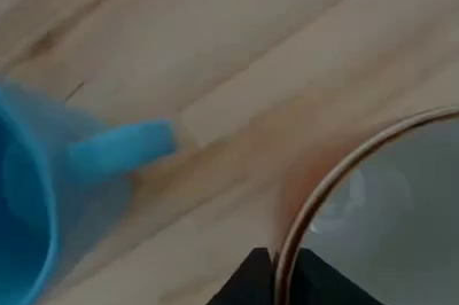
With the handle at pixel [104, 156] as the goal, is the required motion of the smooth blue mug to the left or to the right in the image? right
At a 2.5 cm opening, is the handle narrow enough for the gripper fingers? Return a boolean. true
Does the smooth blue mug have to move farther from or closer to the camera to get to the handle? closer
